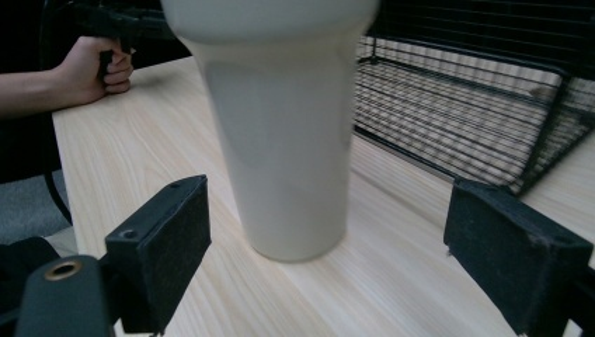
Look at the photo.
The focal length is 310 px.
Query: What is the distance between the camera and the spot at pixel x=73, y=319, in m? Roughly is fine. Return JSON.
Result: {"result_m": 0.05}
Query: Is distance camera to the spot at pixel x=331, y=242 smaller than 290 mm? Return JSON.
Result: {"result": true}
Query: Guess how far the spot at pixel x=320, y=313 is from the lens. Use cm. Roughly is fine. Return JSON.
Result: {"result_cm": 17}
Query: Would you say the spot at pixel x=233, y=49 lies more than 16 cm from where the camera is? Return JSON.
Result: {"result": false}
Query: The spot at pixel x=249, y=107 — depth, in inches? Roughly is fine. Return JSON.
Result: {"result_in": 5}
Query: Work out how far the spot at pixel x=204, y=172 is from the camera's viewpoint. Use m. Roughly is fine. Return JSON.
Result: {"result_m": 0.29}
